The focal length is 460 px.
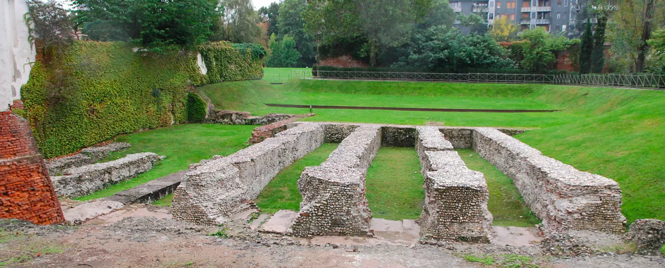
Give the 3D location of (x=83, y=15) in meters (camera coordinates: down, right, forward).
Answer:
(-5.68, -11.94, 22.22)

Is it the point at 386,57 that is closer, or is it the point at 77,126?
the point at 77,126

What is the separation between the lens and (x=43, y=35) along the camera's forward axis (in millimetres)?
15930

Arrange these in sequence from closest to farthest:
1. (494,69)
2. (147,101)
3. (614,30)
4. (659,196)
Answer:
(659,196), (147,101), (614,30), (494,69)

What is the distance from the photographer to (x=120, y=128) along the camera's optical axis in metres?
21.0

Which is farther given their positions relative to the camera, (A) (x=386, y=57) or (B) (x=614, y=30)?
(A) (x=386, y=57)

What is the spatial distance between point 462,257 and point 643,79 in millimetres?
29048

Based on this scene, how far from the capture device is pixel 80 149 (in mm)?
18250

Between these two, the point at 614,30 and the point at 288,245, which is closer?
the point at 288,245

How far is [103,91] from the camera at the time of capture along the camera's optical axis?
1967 centimetres

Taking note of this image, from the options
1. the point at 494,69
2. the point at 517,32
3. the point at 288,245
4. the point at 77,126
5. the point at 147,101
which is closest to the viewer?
the point at 288,245

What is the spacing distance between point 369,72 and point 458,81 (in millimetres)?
8803

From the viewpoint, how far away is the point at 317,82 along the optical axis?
143ft

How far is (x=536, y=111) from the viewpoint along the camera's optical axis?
92.6 feet

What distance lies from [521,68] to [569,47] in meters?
4.77

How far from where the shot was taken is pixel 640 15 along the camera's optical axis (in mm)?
33906

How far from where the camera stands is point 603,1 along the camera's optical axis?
39.1 m

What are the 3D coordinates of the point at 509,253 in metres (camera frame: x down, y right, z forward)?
(2.01, 2.98, 7.80)

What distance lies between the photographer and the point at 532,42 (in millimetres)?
45562

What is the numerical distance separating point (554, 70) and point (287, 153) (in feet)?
120

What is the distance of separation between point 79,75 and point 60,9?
272 centimetres

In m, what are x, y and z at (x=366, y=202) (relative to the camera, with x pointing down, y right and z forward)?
(1.49, 0.73, 10.01)

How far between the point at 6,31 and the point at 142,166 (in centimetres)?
555
